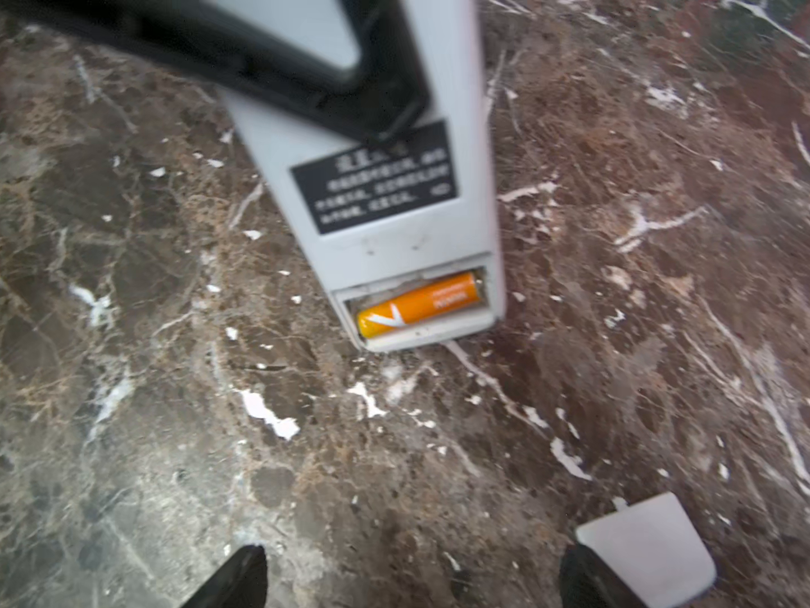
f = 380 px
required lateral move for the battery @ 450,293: Right.
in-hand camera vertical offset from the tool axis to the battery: 50 millimeters up.
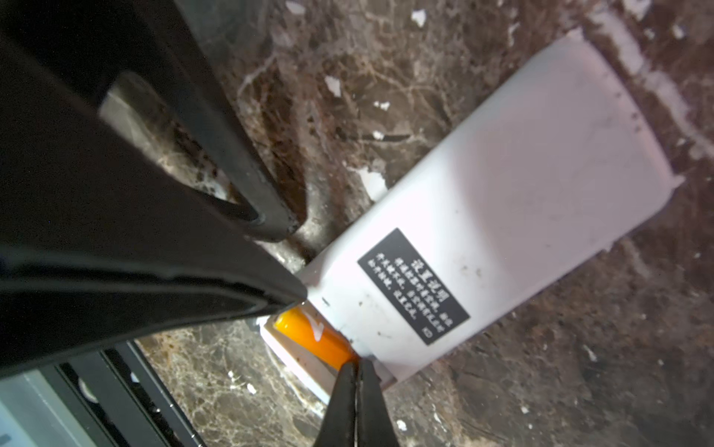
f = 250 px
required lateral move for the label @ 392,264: Right.
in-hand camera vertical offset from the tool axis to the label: 43 millimeters up.
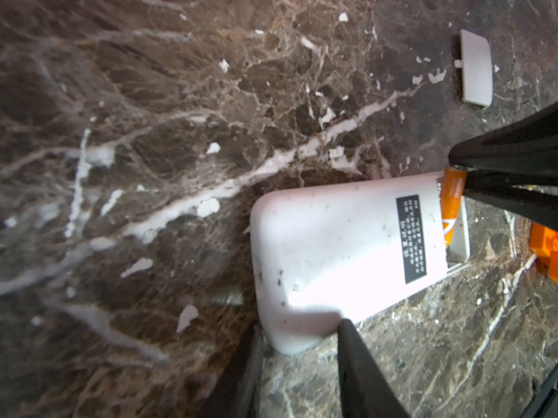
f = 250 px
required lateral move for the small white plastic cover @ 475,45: Right.
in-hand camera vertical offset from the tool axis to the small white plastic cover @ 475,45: 94 millimeters up.
